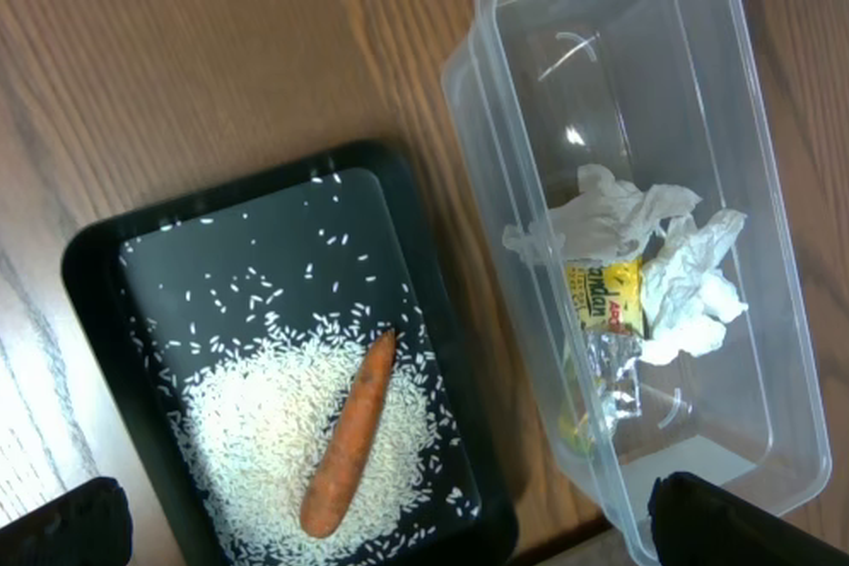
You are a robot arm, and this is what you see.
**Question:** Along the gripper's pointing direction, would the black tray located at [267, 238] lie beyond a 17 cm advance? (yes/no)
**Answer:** Yes.

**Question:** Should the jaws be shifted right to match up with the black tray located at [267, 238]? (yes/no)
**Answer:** No.

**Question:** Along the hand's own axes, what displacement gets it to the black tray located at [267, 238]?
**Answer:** 7.0 cm left, 3.6 cm down, 24.4 cm forward.

